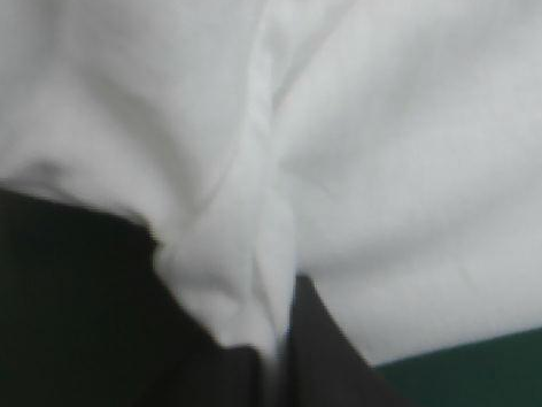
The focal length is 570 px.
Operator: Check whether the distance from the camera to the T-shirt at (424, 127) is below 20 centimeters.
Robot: yes
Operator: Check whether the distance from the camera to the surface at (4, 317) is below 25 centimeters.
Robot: yes
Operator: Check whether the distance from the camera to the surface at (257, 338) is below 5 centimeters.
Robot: no
